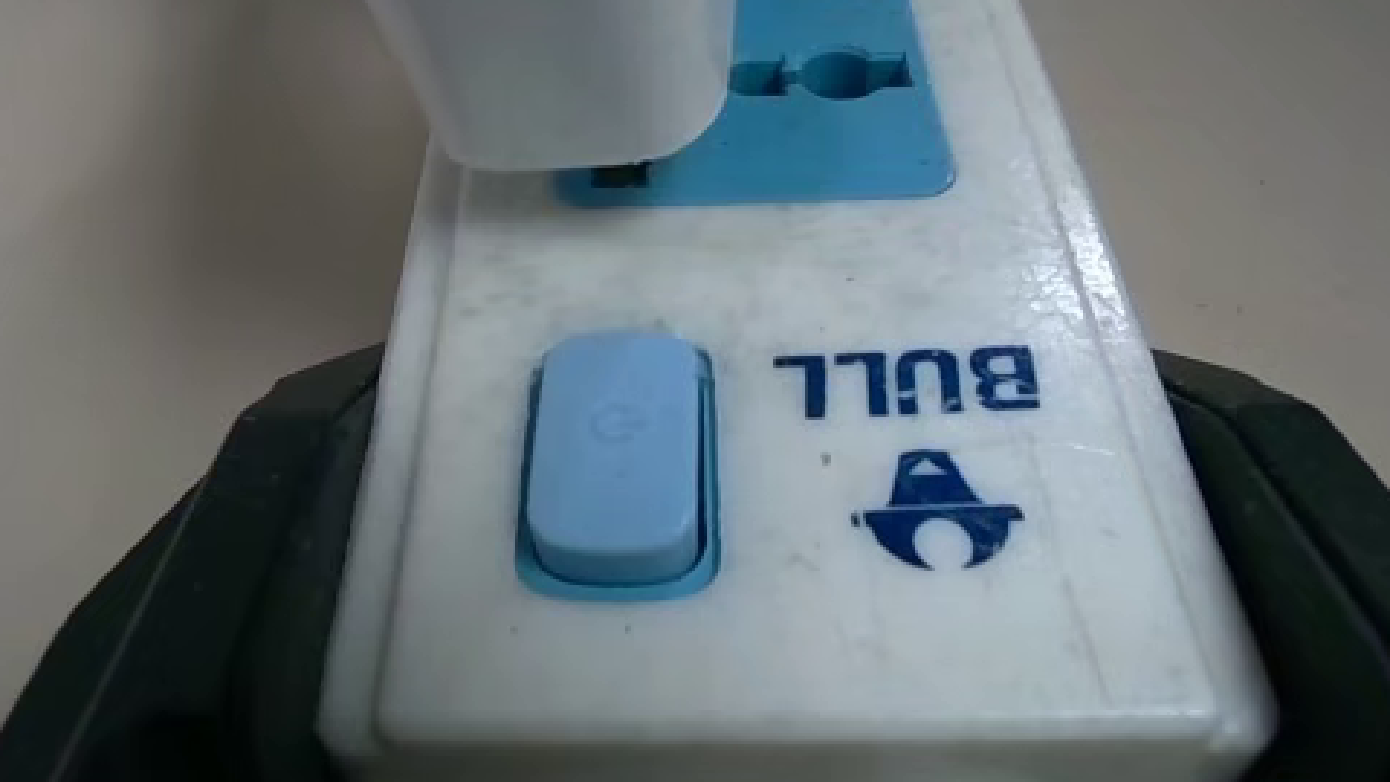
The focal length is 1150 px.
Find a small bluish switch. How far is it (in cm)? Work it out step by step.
Pixel: (618, 502)
Edge pixels: (528, 466), (705, 466)
Apparent size = 705 − 528 = 177 px
Real size ≈ 1.1 cm
Depth = focal length × real size / apparent size = 1150 × 1.1 / 177 = 7.1 cm
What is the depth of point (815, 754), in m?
0.07
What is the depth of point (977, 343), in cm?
8.1
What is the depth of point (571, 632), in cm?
6.8
